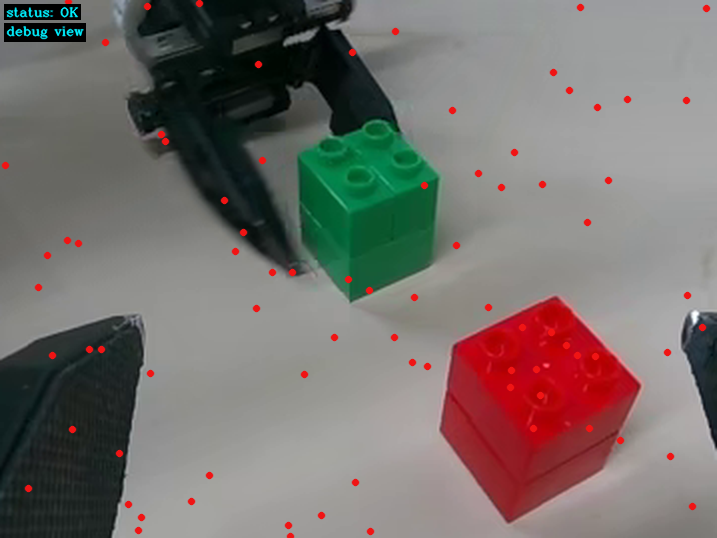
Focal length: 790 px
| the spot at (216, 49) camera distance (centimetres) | 25 |
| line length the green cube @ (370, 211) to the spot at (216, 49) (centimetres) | 8 |
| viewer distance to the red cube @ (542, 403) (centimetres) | 17 |
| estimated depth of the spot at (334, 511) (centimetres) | 19 |
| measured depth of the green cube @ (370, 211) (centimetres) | 22 |
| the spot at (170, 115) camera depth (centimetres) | 26 |
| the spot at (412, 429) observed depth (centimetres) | 20 |
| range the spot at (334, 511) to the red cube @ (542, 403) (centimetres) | 6 |
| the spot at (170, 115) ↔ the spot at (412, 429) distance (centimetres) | 13 |
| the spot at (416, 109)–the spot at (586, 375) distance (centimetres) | 15 |
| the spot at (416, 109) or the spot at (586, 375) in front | spot at (586, 375) |
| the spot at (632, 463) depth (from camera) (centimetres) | 19 |
